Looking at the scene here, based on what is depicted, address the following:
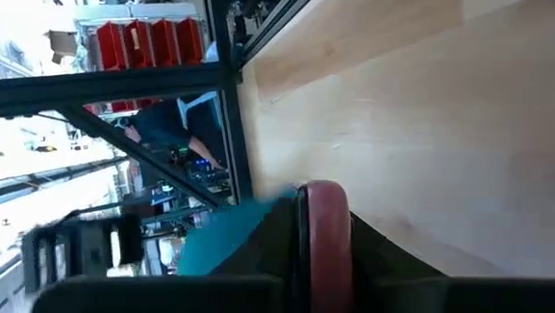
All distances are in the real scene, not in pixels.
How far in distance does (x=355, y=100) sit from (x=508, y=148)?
9.3 cm

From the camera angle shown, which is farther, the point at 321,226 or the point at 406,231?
the point at 406,231

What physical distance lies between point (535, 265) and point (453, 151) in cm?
4.7

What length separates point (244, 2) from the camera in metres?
0.433

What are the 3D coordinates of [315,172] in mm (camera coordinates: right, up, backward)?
(31, -14, -260)

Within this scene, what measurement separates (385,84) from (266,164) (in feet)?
0.849

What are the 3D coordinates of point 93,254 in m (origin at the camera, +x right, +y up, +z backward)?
(-0.099, -0.053, -0.167)

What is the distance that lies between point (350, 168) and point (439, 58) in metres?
0.094

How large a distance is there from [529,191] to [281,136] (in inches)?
9.57

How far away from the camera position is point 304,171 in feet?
0.930

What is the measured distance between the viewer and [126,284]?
3.6 centimetres

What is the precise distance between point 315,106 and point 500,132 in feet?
0.474

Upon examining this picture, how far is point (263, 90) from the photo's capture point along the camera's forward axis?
358mm

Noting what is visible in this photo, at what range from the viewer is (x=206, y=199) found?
19.75 inches

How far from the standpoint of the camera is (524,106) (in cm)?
9.6

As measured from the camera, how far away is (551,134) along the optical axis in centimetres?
9.1

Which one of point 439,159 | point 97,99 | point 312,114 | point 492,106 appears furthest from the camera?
point 97,99

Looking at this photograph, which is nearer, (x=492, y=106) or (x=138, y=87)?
(x=492, y=106)

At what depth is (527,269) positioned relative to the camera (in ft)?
0.341

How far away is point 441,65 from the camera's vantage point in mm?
123

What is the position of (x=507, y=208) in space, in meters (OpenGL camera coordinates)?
(0.081, -0.018, -0.107)

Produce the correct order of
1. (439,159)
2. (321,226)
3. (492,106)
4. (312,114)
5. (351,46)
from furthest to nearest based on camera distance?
(312,114) → (351,46) → (439,159) → (492,106) → (321,226)

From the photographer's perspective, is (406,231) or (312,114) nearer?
(406,231)
